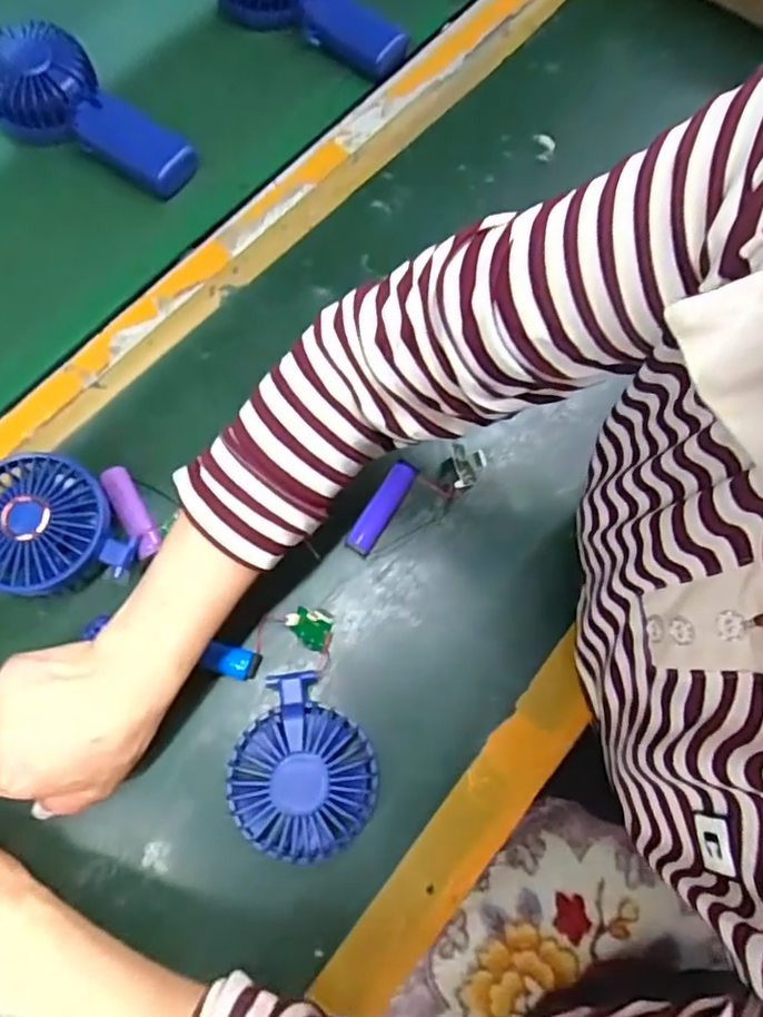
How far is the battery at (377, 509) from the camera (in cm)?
45.8
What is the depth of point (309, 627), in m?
0.423
